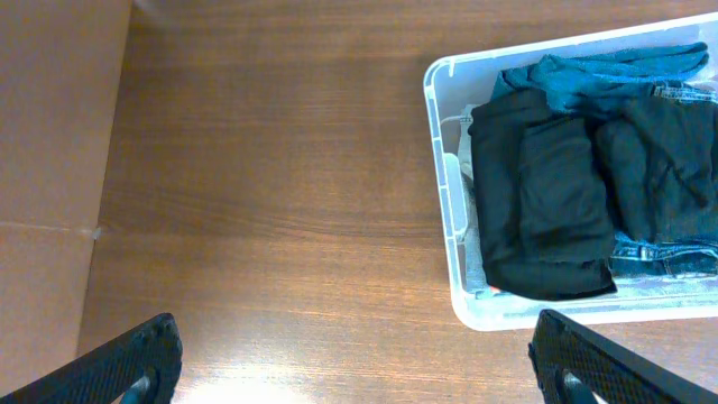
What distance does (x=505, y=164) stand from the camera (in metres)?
0.383

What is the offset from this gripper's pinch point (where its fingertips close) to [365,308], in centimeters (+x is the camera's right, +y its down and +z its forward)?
(0.6, 10.8, 39.7)

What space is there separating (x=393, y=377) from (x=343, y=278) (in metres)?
0.142

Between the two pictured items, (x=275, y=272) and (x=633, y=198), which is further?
(x=275, y=272)

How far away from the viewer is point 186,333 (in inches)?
20.90

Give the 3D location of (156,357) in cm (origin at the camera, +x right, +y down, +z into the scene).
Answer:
(-4.7, 3.6, 8.4)

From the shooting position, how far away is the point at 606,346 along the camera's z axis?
0.072 metres

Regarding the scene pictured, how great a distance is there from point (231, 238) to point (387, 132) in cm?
27.8

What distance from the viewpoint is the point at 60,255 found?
532mm

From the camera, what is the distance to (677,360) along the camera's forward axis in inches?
16.57

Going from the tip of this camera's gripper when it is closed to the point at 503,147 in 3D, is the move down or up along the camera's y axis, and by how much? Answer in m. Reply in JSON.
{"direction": "up", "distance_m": 0.092}

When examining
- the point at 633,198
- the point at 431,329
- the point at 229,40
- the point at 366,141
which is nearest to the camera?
the point at 633,198

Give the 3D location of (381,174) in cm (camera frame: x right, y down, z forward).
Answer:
(2.9, -4.0, 51.8)

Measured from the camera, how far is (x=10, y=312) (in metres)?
0.470

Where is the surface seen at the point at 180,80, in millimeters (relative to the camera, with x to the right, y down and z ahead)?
(-302, -205, 603)

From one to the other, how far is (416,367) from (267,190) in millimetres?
322

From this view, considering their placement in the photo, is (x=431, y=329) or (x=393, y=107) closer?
(x=431, y=329)

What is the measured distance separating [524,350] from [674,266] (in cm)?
18.7

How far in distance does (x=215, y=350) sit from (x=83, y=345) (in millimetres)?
226

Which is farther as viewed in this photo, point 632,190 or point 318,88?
point 318,88

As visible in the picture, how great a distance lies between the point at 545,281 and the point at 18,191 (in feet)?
2.142

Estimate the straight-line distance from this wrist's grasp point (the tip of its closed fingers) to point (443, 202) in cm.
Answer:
28.7

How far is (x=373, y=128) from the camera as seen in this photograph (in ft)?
1.742

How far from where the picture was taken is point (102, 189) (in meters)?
0.596

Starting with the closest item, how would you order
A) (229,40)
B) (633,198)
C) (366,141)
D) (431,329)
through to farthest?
1. (633,198)
2. (431,329)
3. (366,141)
4. (229,40)

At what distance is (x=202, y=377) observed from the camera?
0.516m

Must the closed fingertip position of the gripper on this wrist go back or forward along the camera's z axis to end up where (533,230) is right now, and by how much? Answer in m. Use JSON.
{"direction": "forward", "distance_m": 0.270}
